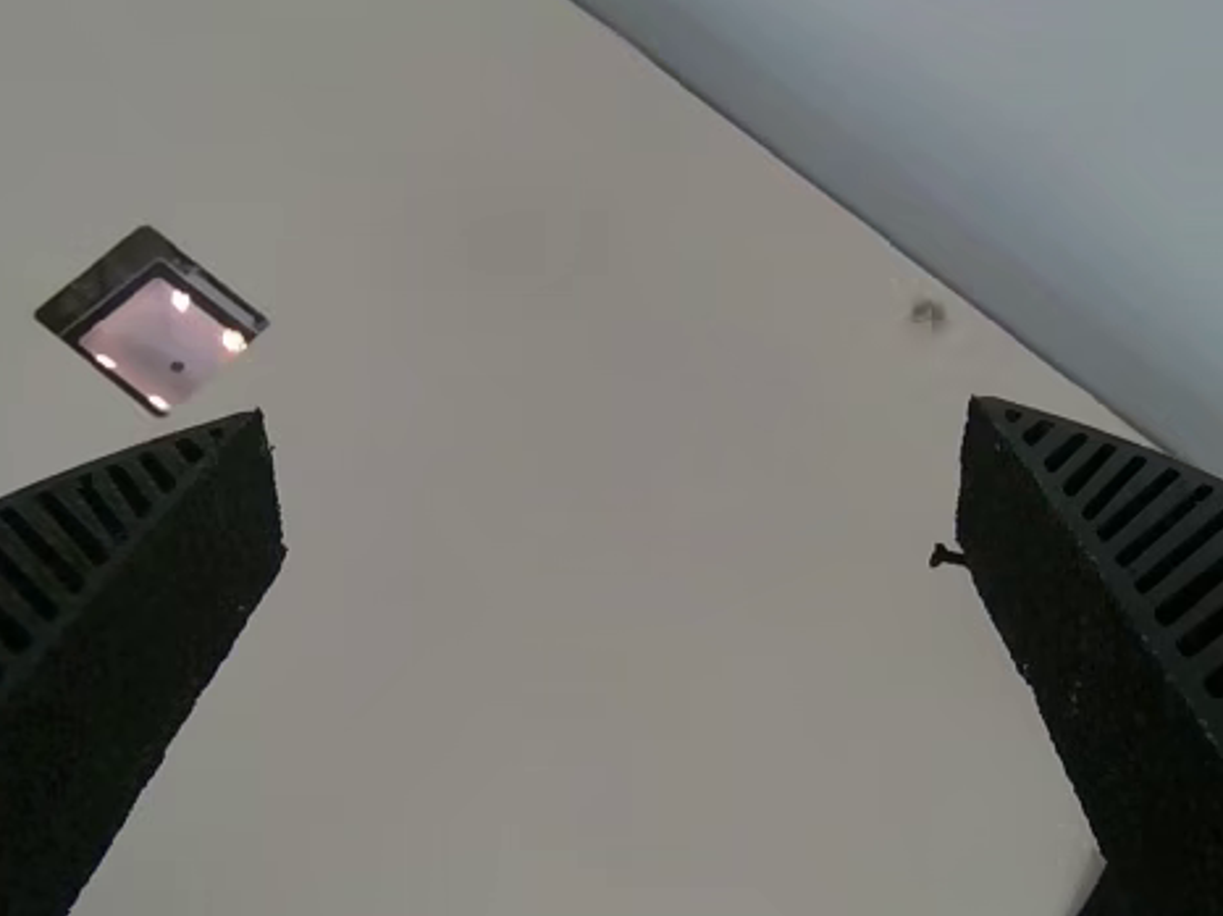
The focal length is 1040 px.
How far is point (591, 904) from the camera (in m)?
0.331
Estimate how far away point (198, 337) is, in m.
0.374
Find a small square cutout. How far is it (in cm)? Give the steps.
Location: (145, 316)
Opposite edges: (105, 374), (197, 266)
Apparent size = √((197 − 105)² + (374 − 266)²) = 142 px
True size ≈ 5.1 cm
Depth = focal length × true size ÷ apparent size = 1040 × 5.1 ÷ 142 = 37.4 cm
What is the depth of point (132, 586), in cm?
9.2
